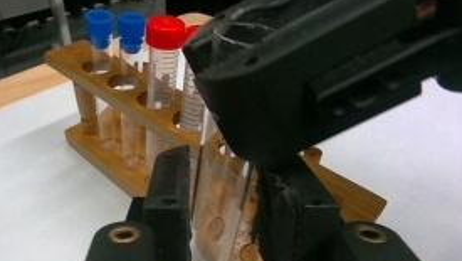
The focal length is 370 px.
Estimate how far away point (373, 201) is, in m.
0.160
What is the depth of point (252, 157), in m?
0.080
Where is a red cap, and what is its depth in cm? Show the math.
Location: (165, 36)
Opposite edges: (147, 32), (183, 32)
Apparent size = 183 − 147 = 36 px
Physical size ≈ 1.9 cm
Distance = focal length × physical size / apparent size = 370 × 1.9 / 36 = 19.5 cm
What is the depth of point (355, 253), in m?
0.064
